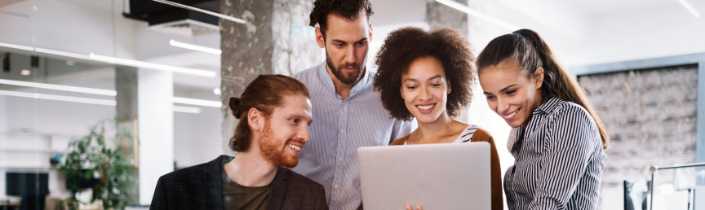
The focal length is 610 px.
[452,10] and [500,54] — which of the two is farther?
[452,10]

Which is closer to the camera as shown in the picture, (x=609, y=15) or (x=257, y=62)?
(x=257, y=62)

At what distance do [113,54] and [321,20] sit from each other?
128 cm

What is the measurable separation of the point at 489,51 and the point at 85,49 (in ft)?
6.92

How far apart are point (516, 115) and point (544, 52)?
267 millimetres

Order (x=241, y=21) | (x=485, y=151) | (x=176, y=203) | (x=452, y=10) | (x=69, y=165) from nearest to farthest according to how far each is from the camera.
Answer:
1. (x=485, y=151)
2. (x=176, y=203)
3. (x=69, y=165)
4. (x=241, y=21)
5. (x=452, y=10)

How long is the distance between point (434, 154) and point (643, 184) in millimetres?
2894

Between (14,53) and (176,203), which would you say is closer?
(176,203)

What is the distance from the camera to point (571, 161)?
6.63 ft

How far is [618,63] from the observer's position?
260 inches

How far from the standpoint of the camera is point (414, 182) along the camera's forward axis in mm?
2016

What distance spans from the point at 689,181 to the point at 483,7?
8.98 feet

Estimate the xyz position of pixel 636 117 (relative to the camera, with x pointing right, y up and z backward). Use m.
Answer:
(3.05, -0.14, -6.54)

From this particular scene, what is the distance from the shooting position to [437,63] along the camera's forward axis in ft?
7.93

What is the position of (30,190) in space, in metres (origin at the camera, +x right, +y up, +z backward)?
(-1.75, -0.47, -3.32)

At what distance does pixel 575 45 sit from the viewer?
22.4 feet

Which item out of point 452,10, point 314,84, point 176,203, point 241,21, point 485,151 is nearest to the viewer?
point 485,151

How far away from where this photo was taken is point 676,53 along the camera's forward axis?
6.02 metres

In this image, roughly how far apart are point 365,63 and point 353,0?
0.29 metres

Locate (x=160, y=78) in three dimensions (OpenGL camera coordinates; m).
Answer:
(-1.10, 0.15, -3.48)

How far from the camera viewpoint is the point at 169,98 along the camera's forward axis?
348 cm

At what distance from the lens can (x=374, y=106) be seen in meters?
2.70

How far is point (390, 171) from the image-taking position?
2.06m
